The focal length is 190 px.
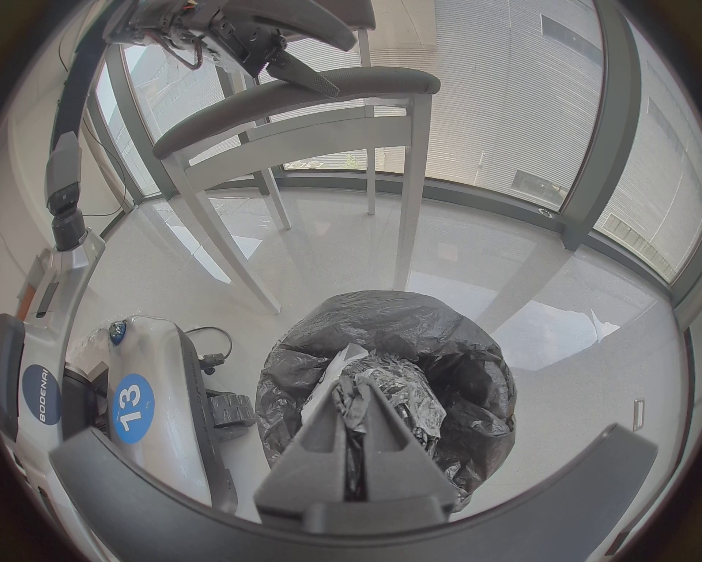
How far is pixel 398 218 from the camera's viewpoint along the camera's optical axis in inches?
26.53

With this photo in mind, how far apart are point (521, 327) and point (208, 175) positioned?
71.2 centimetres

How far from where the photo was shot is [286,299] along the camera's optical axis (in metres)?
0.515

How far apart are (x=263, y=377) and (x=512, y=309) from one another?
579mm

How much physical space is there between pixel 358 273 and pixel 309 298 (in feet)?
0.506

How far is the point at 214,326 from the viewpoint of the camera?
0.479m

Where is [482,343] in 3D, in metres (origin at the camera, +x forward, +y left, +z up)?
(0.150, -0.123, -0.058)

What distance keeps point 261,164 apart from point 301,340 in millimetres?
219

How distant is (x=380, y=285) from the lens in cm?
51.2

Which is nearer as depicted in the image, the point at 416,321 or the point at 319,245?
the point at 416,321

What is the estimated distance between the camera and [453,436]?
128 mm

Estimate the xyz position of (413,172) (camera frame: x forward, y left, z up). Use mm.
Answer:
(237, -88, 154)

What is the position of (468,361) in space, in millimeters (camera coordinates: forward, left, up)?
(154, -112, -76)

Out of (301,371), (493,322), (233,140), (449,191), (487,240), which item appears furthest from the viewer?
(233,140)

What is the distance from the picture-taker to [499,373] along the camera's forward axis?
0.140m

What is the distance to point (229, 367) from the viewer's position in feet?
1.326

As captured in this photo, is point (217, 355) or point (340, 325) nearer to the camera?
point (340, 325)

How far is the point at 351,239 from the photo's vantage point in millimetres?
631

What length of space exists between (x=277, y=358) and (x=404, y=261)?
310 mm

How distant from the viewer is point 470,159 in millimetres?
605

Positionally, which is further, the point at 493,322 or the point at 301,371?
the point at 493,322

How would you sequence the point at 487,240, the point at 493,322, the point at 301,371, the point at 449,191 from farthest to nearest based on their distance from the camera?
1. the point at 449,191
2. the point at 487,240
3. the point at 493,322
4. the point at 301,371

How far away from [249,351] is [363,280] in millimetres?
360
